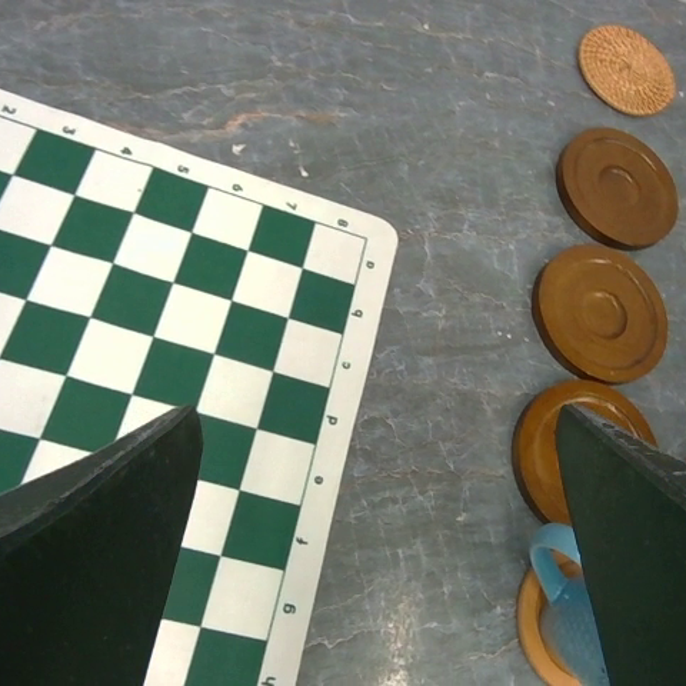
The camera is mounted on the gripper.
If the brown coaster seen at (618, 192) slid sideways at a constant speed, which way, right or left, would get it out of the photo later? Left
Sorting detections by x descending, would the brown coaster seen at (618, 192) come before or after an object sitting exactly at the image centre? Before
